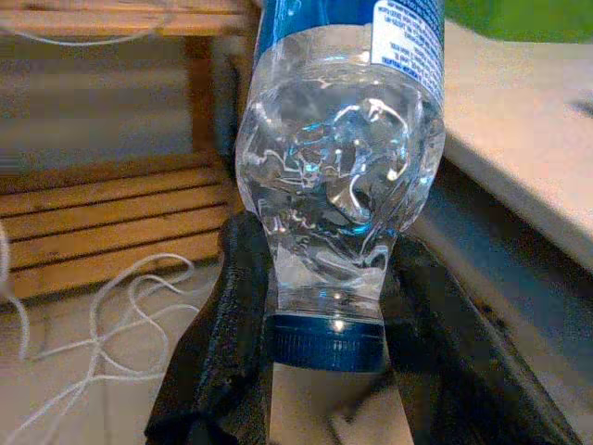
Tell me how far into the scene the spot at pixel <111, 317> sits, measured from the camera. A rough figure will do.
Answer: 840mm
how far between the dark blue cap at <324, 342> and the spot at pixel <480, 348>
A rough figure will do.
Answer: 33mm
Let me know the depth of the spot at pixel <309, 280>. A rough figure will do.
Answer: 89mm
